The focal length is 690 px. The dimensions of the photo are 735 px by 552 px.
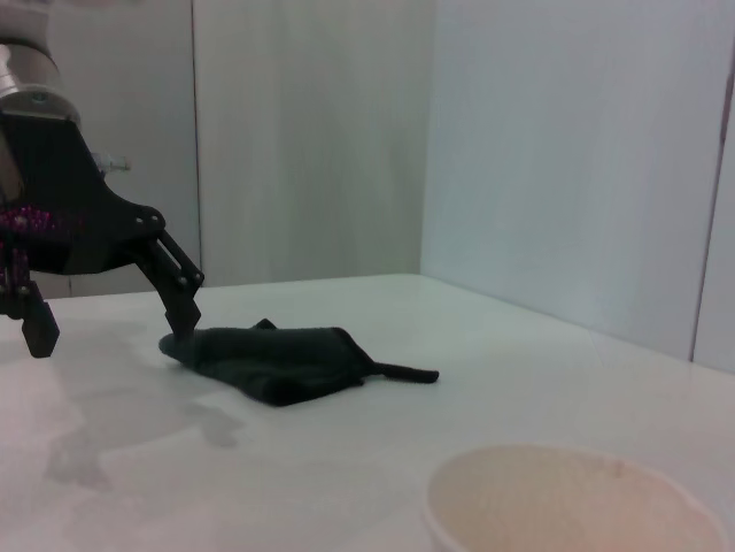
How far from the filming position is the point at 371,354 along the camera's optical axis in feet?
1.836

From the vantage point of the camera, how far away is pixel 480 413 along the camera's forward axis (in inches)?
17.76

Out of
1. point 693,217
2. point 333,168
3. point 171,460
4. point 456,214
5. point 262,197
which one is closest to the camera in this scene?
point 171,460

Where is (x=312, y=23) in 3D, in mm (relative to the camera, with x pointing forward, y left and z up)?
(1277, 114, 464)

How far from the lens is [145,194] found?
172.5 cm

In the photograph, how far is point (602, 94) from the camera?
622mm

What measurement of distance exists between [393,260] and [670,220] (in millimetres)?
614

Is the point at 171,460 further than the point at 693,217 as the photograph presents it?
No

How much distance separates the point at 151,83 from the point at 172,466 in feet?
4.822

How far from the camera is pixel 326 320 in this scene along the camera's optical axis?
65.5cm

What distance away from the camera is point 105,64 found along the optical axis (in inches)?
63.13

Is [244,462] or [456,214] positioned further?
[456,214]

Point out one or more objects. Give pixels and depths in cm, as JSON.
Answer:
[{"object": "rag", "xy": [281, 360], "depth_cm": 46.8}]

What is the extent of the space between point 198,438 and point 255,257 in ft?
3.916

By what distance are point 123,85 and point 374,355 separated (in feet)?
4.347

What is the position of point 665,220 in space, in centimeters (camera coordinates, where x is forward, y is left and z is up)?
(57.8, -23.9, 4.8)

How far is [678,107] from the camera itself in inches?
22.01

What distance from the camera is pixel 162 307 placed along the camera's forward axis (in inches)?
26.38
